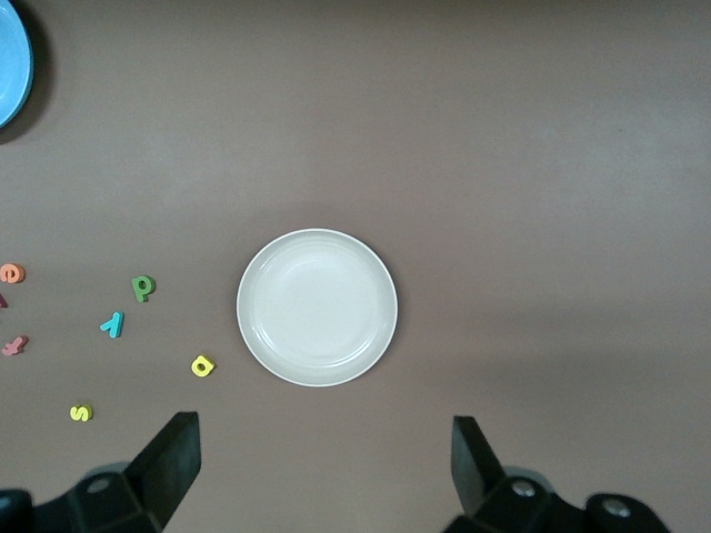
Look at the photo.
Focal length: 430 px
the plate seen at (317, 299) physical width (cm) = 20
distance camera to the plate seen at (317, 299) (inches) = 22
